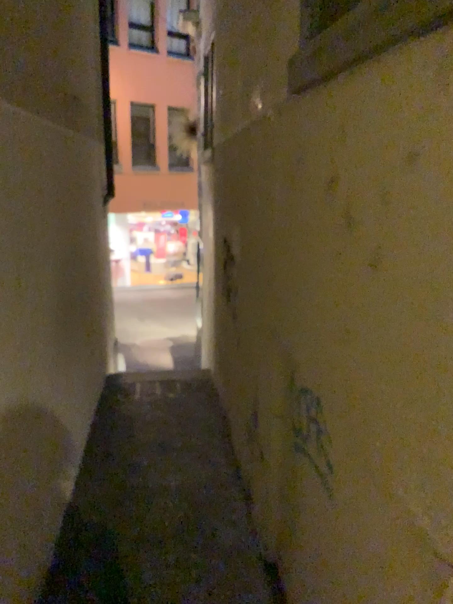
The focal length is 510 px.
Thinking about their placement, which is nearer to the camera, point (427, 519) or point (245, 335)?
point (427, 519)

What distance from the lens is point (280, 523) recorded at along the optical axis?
2.78m

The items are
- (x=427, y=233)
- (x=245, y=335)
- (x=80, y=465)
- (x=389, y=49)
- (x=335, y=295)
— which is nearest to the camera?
(x=427, y=233)

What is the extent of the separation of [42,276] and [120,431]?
220cm

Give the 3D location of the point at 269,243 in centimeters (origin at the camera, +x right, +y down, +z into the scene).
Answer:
(23, -27, 264)

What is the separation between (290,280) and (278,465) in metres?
1.09

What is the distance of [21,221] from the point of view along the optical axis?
8.67 feet

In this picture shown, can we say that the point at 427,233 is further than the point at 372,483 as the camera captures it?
No

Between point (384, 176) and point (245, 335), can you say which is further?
point (245, 335)

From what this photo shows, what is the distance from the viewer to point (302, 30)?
1925 mm

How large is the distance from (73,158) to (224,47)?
150 cm

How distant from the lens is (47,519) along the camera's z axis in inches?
121

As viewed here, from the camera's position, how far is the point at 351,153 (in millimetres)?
1530

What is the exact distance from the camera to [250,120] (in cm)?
307

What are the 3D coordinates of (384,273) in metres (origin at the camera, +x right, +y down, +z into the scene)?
(0.42, -0.06, 1.33)

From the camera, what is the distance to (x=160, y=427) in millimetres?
4875

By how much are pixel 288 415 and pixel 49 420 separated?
1.57 metres

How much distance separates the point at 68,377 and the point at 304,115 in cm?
271

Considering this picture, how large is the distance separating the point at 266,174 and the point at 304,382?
3.64 ft

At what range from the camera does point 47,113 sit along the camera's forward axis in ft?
10.8

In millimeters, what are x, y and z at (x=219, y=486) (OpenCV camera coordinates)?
(-46, 1435, 3830)

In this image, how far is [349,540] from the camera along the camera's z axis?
1.79 meters

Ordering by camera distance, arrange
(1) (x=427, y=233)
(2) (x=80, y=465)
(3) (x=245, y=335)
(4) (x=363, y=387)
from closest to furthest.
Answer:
(1) (x=427, y=233), (4) (x=363, y=387), (3) (x=245, y=335), (2) (x=80, y=465)
